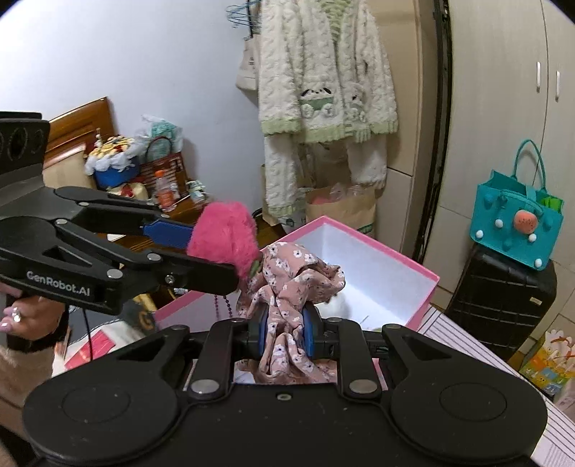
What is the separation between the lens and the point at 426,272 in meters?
0.29

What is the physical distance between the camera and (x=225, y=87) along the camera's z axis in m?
1.14

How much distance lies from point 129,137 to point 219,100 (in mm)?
477

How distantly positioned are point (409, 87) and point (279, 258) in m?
1.05

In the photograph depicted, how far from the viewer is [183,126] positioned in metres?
1.14

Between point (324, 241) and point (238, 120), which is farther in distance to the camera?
point (238, 120)

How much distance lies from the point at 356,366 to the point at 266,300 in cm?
7.7

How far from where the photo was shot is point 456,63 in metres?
0.57

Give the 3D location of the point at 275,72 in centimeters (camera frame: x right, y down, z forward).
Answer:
(-2.8, -52.6, 67.3)

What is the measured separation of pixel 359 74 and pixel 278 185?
0.52 meters

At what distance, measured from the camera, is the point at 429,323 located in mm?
350

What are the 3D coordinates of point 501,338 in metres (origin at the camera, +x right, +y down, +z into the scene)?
(0.745, 0.311, 0.653)

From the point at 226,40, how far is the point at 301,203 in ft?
3.02

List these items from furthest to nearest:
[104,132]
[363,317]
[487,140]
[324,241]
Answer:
[104,132] > [487,140] > [324,241] > [363,317]

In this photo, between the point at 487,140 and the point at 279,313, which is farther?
the point at 487,140

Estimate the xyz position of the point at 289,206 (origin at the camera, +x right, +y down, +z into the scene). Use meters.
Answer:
(0.018, -0.159, 1.007)

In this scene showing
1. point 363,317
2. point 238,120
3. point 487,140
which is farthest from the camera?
point 238,120

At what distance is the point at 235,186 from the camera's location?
1.47 m

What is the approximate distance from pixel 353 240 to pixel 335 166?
1.05 m

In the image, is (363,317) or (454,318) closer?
(363,317)

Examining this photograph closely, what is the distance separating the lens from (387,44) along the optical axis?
77.3 centimetres

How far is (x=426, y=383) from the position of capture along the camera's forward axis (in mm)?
55

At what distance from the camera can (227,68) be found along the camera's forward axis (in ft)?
3.58
